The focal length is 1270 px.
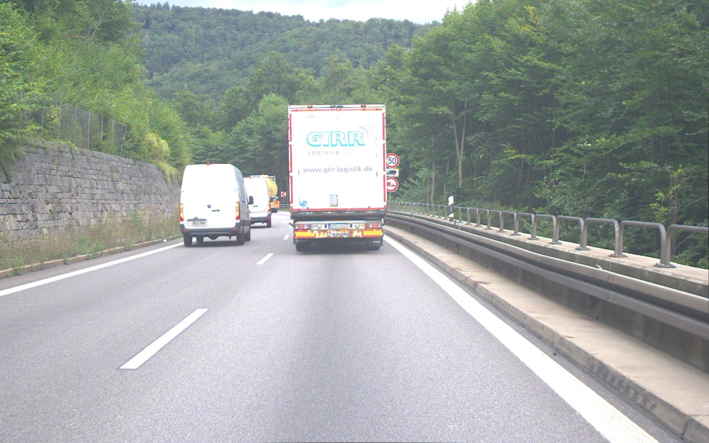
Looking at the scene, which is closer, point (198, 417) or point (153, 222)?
point (198, 417)

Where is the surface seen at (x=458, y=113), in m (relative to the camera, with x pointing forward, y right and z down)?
(66.26, 5.55, -5.36)

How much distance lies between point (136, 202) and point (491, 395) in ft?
125

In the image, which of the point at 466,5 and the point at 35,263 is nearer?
the point at 35,263

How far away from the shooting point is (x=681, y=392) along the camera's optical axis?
28.9 ft

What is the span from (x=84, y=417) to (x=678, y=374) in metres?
4.53

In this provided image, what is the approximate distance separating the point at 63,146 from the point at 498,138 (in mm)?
31172

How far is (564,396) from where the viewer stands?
967 cm

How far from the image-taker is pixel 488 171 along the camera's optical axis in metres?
67.2

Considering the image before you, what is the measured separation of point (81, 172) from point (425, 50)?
30.5m

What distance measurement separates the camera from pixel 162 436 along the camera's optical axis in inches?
319

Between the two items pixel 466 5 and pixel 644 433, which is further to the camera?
pixel 466 5

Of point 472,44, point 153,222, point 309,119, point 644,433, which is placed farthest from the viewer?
point 472,44

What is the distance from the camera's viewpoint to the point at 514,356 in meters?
12.0

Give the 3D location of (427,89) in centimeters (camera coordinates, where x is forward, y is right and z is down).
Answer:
(6646, 394, -664)

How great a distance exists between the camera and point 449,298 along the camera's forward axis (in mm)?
18972

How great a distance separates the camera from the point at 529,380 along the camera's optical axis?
1046 cm

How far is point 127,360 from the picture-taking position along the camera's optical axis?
1169cm

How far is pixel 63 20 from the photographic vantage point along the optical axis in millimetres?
49353

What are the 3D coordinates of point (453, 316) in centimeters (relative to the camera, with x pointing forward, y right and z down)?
(1625, 130, 127)

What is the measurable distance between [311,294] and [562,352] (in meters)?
7.76

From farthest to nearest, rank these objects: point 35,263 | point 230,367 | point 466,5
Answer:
1. point 466,5
2. point 35,263
3. point 230,367

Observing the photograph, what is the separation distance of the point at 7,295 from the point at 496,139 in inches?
2037
